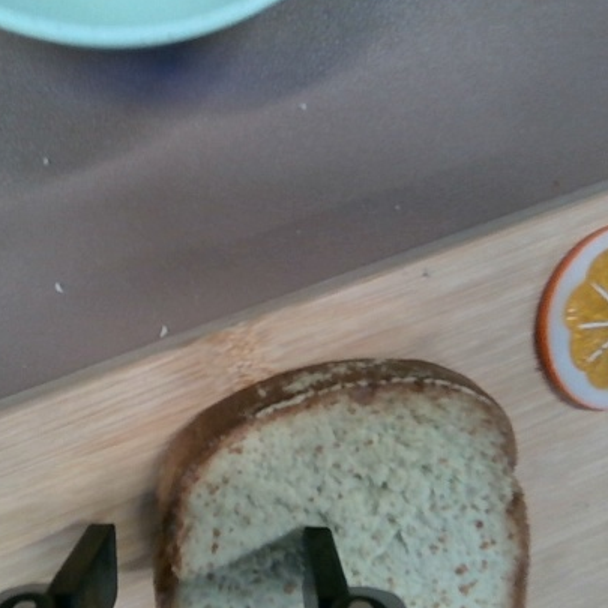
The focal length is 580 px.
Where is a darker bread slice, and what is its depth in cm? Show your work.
Location: (389, 452)
Edges: (157, 555), (522, 499)
Apparent size = sqrt((522 - 157)^2 + (555 - 499)^2) = 369 px
Actual size: about 10.4 cm
Depth = focal length * actual size / apparent size = 580 * 10.4 / 369 = 16.3 cm
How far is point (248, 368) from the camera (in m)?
0.16
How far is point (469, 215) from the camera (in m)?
0.18
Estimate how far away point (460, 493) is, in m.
0.16
